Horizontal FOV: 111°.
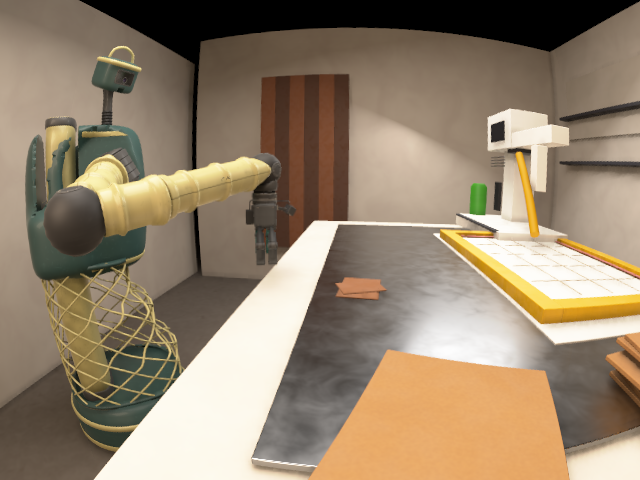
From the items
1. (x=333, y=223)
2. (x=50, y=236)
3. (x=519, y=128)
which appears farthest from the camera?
(x=333, y=223)

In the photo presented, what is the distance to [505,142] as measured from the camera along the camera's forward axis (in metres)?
1.396

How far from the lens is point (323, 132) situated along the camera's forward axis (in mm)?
2748

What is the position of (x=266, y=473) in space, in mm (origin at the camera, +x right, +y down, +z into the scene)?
(-51, 221, 258)

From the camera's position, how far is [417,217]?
2892 millimetres

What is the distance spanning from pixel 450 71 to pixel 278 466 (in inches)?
124.12

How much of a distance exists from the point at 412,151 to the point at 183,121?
2.172m

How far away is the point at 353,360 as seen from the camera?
1.467 ft

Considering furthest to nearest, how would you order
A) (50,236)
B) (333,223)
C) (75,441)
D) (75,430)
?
(333,223) → (75,430) → (75,441) → (50,236)

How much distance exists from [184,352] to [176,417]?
1658mm

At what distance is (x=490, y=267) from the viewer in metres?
0.778

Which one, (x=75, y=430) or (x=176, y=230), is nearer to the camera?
(x=75, y=430)

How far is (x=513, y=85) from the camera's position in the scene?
252.8 centimetres

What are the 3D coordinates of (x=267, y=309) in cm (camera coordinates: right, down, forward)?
(-10.6, 14.0, 65.2)

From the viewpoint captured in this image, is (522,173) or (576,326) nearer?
(576,326)

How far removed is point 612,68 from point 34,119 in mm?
3749

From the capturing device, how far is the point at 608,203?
1.850 meters

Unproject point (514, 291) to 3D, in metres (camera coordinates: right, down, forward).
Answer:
(0.424, 0.112, 0.632)

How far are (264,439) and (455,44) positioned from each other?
10.741 feet

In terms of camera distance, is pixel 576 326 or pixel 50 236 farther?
pixel 576 326

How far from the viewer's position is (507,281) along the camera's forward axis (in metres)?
0.671

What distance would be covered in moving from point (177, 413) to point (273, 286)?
0.470 metres

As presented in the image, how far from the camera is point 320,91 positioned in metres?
2.677
